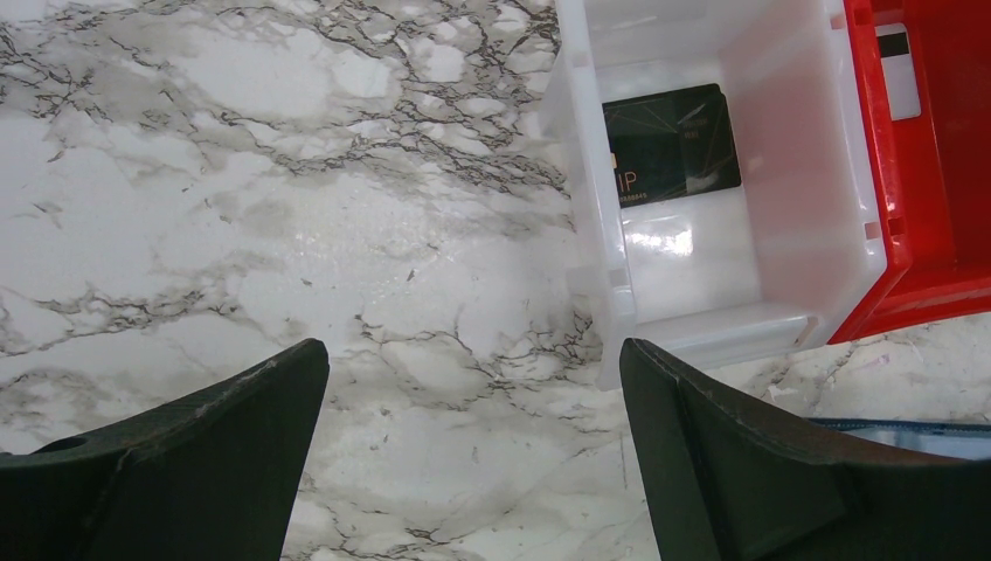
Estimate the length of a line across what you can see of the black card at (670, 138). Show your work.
True size ≈ 5.7 cm
Edge pixels: (662, 94), (681, 195)
Size in pixels = √((681 - 662)² + (195 - 94)²) = 103 px
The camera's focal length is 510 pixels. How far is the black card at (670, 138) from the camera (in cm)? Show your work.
Depth = focal length · true size / size in pixels = 510 · 5.7 / 103 = 28.2 cm
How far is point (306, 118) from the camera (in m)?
0.271
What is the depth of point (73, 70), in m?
0.262
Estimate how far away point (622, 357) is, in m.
0.153
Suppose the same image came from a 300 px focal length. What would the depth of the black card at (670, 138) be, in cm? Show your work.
Depth = focal length · true size / size in pixels = 300 · 5.7 / 103 = 16.6 cm
